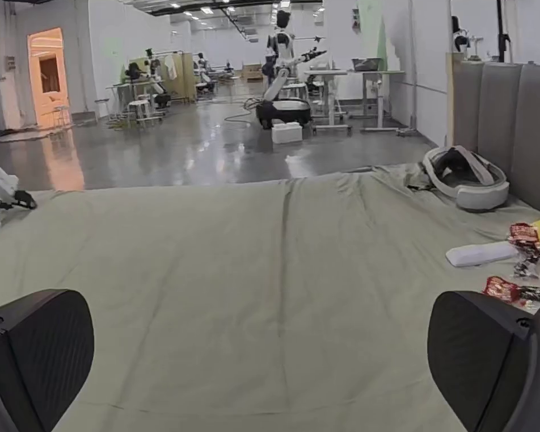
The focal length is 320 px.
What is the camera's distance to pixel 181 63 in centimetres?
626.0

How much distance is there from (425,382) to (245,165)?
2696 millimetres

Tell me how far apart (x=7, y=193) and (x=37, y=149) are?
186.60 inches

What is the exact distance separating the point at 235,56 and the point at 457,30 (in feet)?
15.140

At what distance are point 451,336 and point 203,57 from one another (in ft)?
23.819

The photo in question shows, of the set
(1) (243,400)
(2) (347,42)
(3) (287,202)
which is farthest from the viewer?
(2) (347,42)

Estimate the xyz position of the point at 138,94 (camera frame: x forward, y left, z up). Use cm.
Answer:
(588.8, 271.5, 239.3)

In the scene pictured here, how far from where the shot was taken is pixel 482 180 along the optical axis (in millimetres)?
685

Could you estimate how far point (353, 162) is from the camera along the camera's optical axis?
273.3 centimetres

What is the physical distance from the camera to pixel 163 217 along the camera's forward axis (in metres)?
0.825

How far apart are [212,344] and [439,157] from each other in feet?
2.582

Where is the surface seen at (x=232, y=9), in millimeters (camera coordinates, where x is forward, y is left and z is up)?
(6153, 828, 4556)

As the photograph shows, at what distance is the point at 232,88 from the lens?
644.7 cm

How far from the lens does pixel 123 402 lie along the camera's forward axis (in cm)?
34.0

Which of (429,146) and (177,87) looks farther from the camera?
(177,87)

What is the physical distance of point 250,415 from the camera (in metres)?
0.338

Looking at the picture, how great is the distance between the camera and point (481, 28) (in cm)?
612.1

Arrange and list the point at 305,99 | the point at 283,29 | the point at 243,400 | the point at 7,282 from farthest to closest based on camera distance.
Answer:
the point at 305,99
the point at 283,29
the point at 7,282
the point at 243,400

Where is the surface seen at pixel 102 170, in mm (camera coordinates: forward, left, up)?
(3171, 1813, 429)

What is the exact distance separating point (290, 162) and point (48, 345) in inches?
112.66

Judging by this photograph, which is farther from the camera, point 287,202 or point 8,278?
point 287,202

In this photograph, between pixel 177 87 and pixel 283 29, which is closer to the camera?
pixel 283 29

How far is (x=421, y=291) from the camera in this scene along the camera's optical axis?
50.0cm
